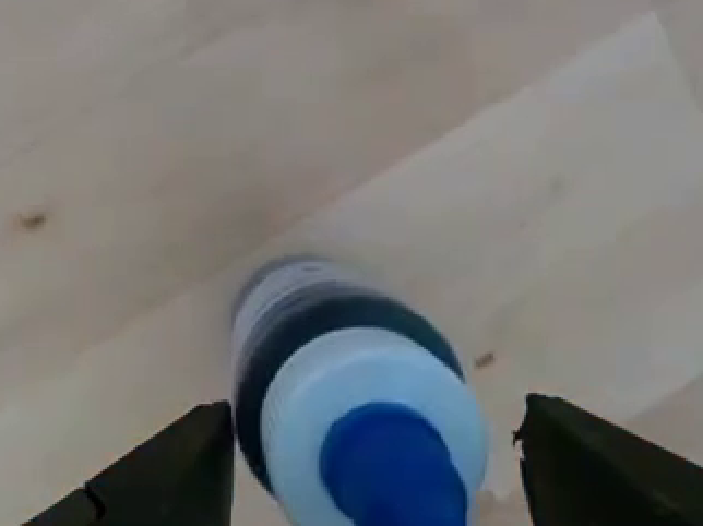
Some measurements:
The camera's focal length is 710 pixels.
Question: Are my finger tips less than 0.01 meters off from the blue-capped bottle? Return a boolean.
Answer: false

